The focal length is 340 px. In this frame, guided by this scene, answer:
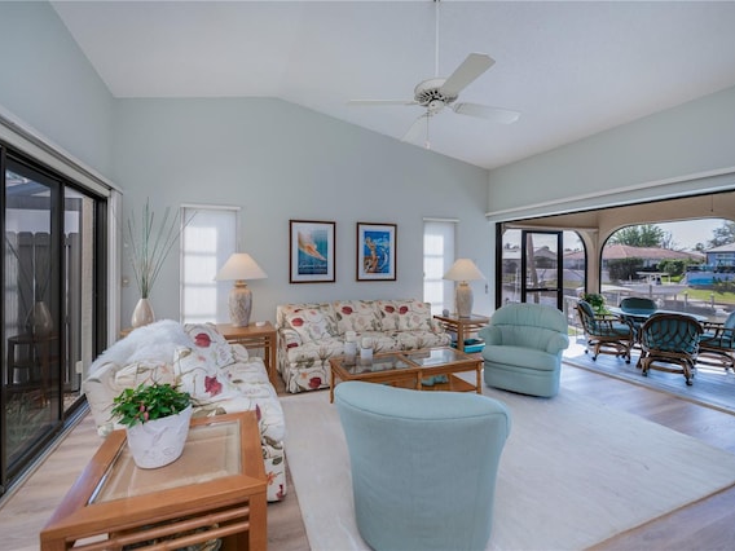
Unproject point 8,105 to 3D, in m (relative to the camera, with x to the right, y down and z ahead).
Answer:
(-2.12, -1.00, 1.98)

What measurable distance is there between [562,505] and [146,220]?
4.54 m

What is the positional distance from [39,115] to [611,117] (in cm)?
513

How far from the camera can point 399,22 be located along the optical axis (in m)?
2.78

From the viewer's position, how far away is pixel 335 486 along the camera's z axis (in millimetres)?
2100

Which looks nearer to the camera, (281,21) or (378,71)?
(281,21)

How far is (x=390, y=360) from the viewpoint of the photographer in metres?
3.43

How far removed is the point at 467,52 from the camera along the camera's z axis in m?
3.06

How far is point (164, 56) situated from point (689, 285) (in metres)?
8.01

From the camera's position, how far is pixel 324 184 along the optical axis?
468cm

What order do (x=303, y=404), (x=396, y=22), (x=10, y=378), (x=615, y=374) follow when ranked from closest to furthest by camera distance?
(x=10, y=378), (x=396, y=22), (x=303, y=404), (x=615, y=374)

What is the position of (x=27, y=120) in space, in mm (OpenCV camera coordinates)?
(-2197, -999, 2178)

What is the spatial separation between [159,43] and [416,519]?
3.93 metres

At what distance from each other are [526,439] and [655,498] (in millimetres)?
786

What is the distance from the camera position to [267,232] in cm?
439

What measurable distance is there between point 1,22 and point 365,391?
113 inches

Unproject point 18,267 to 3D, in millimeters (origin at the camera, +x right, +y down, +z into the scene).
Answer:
(-2287, -55, 2207)

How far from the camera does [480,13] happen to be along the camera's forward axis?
2.59 metres

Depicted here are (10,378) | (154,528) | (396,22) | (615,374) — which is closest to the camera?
(154,528)

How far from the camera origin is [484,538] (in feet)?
5.22

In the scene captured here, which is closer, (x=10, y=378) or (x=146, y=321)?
(x=10, y=378)

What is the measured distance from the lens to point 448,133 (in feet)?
15.2

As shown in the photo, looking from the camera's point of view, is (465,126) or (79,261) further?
(465,126)
